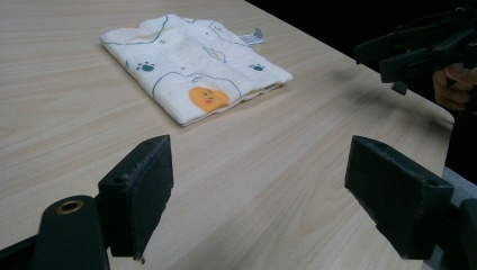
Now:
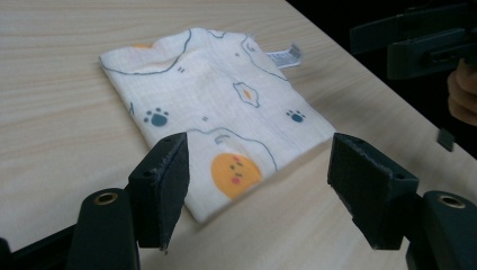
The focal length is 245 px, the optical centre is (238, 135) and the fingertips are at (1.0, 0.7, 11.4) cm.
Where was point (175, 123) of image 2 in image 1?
[160, 69]
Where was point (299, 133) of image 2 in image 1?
[260, 76]
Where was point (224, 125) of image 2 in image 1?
[198, 71]
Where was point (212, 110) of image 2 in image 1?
[188, 64]
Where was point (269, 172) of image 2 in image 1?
[235, 96]
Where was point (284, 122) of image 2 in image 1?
[246, 70]
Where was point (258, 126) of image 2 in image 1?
[224, 70]
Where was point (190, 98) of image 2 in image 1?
[171, 57]
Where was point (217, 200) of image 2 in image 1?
[194, 111]
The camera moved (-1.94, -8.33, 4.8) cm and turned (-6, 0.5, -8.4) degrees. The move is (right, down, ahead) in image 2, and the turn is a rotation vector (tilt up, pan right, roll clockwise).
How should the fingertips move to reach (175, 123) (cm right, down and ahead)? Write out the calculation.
In image 1: (160, 69)
Lens distortion: small
Corrected for the turn = (160, 69) rotated by (6, -0.5, 8.4) degrees = (168, 29)
Disparity in y = 29 - 123 = -94 px
Pixels from centre = 29 - 135 = -106 px
Depth = (focal length * move down - pixels from centre * move ahead) / disparity = (245 * (-8.33) - (-106) * 4.8) / (-94) = (-2040.85 - (-508.8)) / (-94) = -1532.05 / (-94) = 16.3 cm
Right of the camera = (x - centre x) * depth / focal length = (175 - 238) * 16.3 / 245 = -4.2 cm
Down from the camera = (y - centre y) * depth / focal length = (123 - 135) * 16.3 / 245 = -0.8 cm
From the fingertips = (right, down, depth) - fingertips = (-4.2, -0.8, 16.3) - (1.0, 0.7, 11.4) = (-5.2, -1.5, 4.9) cm
Is that point where the fingertips would close? no
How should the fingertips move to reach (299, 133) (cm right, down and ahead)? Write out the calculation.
In image 1: (260, 76)
Lens distortion: small
Corrected for the turn = (260, 76) rotated by (6, -0.5, 8.4) degrees = (269, 52)
Disparity in y = 52 - 133 = -81 px
Pixels from centre = 52 - 135 = -83 px
Depth = (focal length * move down - pixels from centre * move ahead) / disparity = (245 * (-8.33) - (-83) * 4.8) / (-81) = (-2040.85 - (-398.4)) / (-81) = -1642.45 / (-81) = 20.3 cm
Right of the camera = (x - centre x) * depth / focal length = (299 - 238) * 20.3 / 245 = 5.1 cm
Down from the camera = (y - centre y) * depth / focal length = (133 - 135) * 20.3 / 245 = -0.2 cm
From the fingertips = (right, down, depth) - fingertips = (5.1, -0.2, 20.3) - (1.0, 0.7, 11.4) = (4.1, -0.9, 8.9) cm
Is that point where the fingertips would close? no
